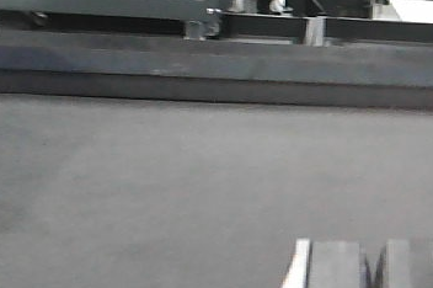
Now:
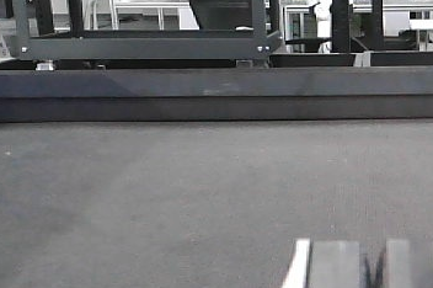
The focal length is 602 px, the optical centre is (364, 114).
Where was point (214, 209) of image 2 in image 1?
[164, 208]
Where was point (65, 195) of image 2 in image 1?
[11, 184]
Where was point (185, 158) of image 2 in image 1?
[133, 143]
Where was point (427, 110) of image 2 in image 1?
[376, 99]
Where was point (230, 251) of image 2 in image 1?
[180, 257]
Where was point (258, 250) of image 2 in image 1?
[208, 257]
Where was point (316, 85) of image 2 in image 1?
[268, 69]
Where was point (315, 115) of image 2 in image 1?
[266, 98]
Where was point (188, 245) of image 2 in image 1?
[138, 249]
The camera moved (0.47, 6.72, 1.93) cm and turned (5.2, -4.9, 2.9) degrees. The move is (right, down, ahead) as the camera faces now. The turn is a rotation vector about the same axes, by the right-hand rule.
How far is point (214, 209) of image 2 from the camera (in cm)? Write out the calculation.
Same point in image 1: (164, 208)
Lens distortion: small
Without the rotation = (164, 208) rotated by (-5.2, 4.9, -2.9) degrees = (223, 271)
Shift in y = 271 - 209 = 62 px
Pixels from centre = 271 - 114 = 157 px
Depth = (focal length · move down - pixels from centre · move ahead) / shift = (602 · 6.72 - 157 · 1.93) / 62 = (4045.44 - 303.01) / 62 = 3742.43 / 62 = 60.4 cm
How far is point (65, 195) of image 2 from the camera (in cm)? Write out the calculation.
Same point in image 1: (11, 184)
Lens distortion: small
Without the rotation = (11, 184) rotated by (-5.2, 4.9, -2.9) degrees = (77, 252)
Shift in y = 252 - 195 = 57 px
Pixels from centre = 252 - 114 = 138 px
Depth = (focal length · move down - pixels from centre · move ahead) / shift = (602 · 6.72 - 138 · 1.93) / 57 = (4045.44 - 266.34) / 57 = 3779.1 / 57 = 66.3 cm
